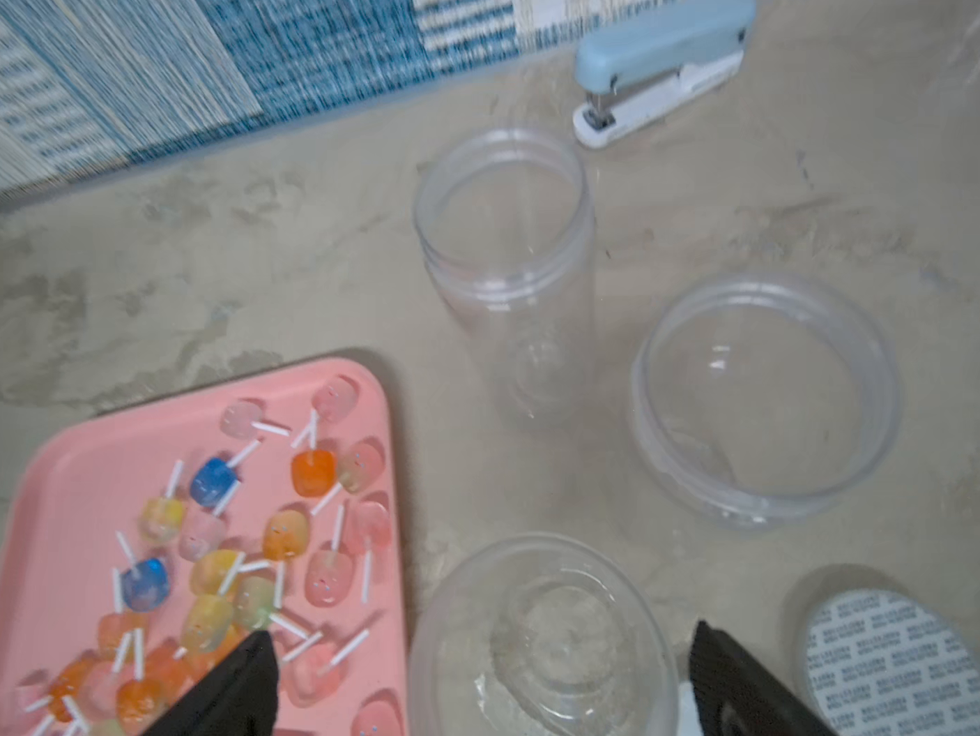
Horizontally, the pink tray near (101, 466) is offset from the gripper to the left.
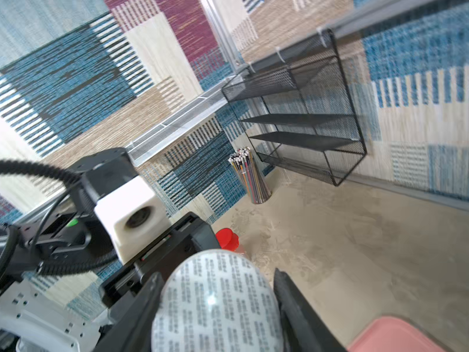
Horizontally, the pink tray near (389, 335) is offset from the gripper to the right.
